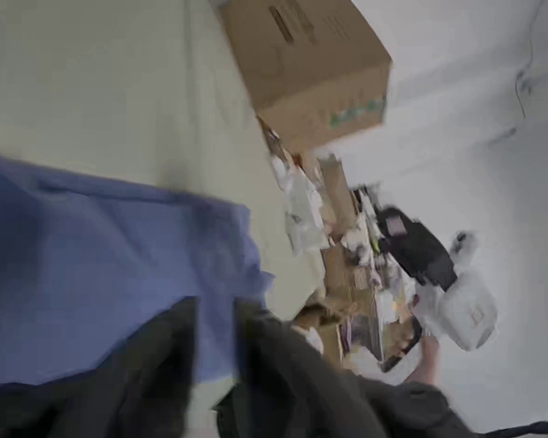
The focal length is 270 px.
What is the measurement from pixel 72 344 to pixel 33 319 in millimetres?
35

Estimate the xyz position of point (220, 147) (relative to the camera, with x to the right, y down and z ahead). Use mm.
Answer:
(-105, -144, 510)

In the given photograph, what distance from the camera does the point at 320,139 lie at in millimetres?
1161

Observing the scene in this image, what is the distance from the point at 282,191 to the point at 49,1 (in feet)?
2.750

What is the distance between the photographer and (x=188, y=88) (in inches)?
16.95

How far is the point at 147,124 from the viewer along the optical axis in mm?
282

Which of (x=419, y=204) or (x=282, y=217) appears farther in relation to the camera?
(x=419, y=204)

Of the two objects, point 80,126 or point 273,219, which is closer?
point 80,126

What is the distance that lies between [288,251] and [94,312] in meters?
0.680

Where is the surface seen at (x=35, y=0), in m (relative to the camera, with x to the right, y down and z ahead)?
(-0.218, -0.210, 0.118)

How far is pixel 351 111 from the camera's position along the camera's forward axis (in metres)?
0.976

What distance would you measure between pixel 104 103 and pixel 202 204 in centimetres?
19.2

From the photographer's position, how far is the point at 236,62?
33.60 inches

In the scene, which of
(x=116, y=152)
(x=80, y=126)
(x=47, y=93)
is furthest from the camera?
(x=116, y=152)

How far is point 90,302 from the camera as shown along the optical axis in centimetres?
15.8

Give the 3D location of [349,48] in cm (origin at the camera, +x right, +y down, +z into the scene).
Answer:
(27.8, -54.8, 75.0)

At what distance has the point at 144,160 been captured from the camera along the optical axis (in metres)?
0.263

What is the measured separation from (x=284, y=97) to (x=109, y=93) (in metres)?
0.666

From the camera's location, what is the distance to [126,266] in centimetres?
20.1

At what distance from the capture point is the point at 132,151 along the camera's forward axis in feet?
0.804

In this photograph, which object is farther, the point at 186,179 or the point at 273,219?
the point at 273,219

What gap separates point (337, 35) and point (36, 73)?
2.990 feet

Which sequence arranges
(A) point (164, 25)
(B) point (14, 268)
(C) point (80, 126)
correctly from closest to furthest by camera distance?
(B) point (14, 268), (C) point (80, 126), (A) point (164, 25)
